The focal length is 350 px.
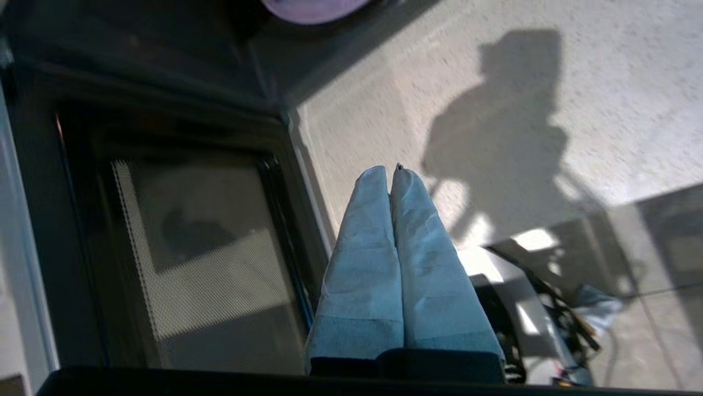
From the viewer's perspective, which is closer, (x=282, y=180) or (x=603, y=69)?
(x=603, y=69)

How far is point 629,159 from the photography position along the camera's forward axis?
11.38 inches

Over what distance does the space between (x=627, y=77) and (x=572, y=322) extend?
34.25 inches

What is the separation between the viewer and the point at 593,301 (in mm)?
1007

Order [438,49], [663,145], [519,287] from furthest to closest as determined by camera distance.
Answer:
1. [519,287]
2. [438,49]
3. [663,145]

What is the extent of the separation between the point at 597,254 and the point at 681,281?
0.187 metres

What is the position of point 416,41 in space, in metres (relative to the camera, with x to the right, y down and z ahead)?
(0.067, -0.162, 0.369)

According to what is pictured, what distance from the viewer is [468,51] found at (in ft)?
1.125

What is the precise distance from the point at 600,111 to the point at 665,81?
1.79 inches

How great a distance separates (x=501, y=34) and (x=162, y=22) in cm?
30.8

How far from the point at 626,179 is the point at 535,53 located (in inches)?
5.22

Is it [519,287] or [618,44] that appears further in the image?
[519,287]

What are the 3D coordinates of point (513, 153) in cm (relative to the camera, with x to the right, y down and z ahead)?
(15.1, -4.1, 33.1)

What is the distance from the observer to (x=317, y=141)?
0.430m

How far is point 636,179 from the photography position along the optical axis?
0.944 ft

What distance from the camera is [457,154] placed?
355 millimetres

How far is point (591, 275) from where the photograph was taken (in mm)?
1008

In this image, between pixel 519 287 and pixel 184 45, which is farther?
pixel 519 287

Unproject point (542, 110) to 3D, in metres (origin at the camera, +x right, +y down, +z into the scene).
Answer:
(0.171, -0.078, 0.316)

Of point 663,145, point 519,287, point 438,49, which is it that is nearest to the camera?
point 663,145

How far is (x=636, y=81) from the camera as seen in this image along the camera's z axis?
11.14 inches

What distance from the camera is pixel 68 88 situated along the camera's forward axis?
0.234m

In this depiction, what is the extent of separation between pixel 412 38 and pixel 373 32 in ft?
0.139
